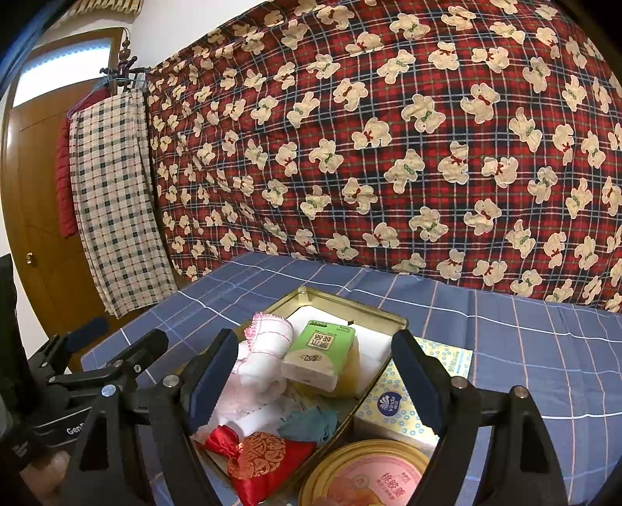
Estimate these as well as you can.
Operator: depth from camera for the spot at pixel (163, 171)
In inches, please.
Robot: approx. 30.4 inches
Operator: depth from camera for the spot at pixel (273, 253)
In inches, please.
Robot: approx. 27.6 inches
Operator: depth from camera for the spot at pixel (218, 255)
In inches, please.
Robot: approx. 32.3 inches
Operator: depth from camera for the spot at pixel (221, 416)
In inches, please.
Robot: approx. 8.8 inches
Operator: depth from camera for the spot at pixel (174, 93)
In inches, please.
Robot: approx. 22.2 inches
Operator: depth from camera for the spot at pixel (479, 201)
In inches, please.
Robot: approx. 13.5 inches
